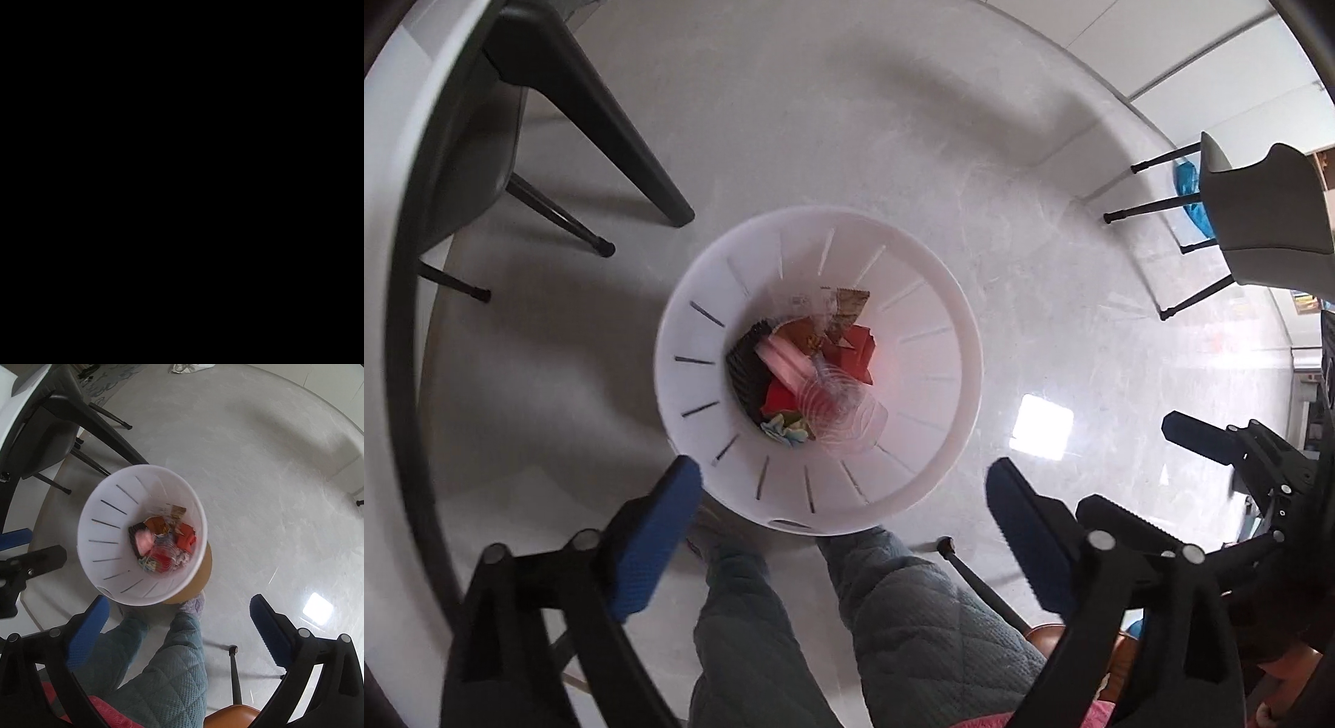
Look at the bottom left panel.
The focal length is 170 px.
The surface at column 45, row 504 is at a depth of 1.03m.
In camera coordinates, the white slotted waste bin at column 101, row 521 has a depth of 0.36m.
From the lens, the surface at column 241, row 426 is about 0.77m away.
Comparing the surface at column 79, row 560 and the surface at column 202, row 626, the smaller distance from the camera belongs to the surface at column 202, row 626.
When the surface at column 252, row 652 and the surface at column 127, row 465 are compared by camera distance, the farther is the surface at column 127, row 465.
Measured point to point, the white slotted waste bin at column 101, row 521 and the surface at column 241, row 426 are 0.91m apart.
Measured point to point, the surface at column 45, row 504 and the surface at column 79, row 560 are 0.64m apart.
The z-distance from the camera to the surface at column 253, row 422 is 0.76m.
